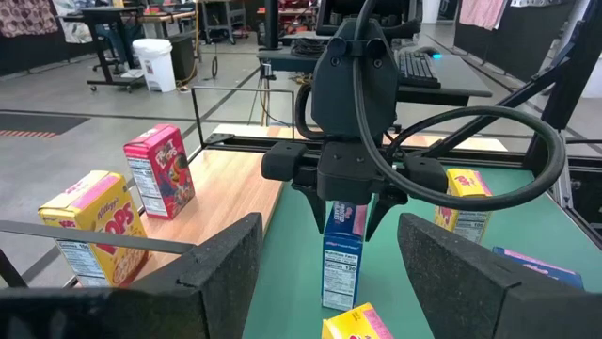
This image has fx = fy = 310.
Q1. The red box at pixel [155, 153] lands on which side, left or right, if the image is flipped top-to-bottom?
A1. Left

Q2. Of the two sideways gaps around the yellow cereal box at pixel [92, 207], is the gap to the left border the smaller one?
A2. Yes

